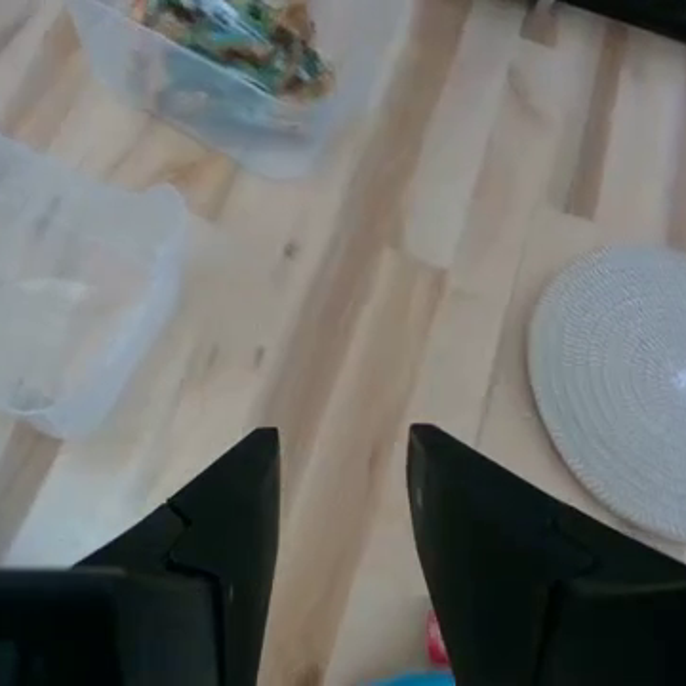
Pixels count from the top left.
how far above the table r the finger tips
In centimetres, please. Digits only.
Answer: 24.1
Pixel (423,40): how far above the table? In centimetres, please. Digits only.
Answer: 0.0
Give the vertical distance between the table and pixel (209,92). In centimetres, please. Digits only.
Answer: 3.1
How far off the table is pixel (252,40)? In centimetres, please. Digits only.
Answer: 3.3
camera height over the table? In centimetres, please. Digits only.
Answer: 34.8
